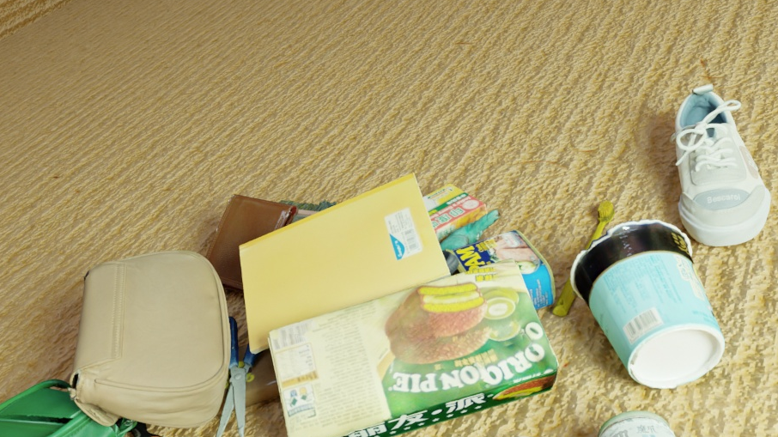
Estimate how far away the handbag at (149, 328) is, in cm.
78.0
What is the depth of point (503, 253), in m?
0.788
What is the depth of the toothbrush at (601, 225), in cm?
83.9
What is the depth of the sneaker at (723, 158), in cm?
85.7
